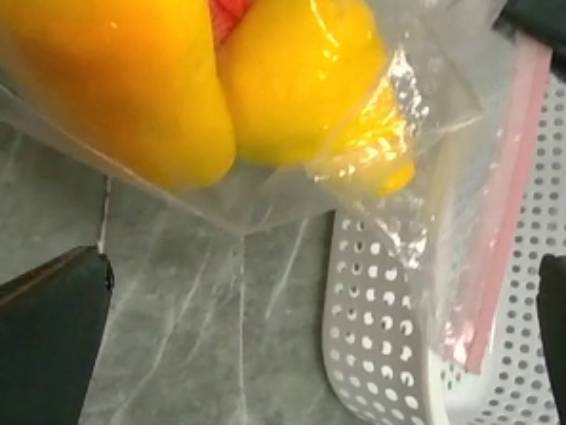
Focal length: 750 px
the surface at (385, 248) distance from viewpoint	35.7 centimeters
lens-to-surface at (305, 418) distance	39.2 centimeters
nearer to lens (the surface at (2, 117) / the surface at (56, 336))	the surface at (56, 336)
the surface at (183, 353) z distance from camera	33.3 centimeters
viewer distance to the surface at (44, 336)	12.4 centimeters
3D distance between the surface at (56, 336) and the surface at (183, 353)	20.9 centimeters
